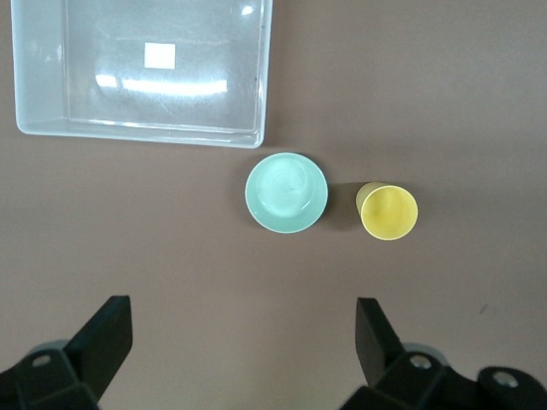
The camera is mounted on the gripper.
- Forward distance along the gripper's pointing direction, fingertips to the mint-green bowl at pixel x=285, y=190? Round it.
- 44 cm.
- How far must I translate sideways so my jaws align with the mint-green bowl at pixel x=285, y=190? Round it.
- 4 cm right.
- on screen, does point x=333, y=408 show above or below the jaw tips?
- Below.
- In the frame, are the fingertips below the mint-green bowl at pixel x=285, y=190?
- Yes.
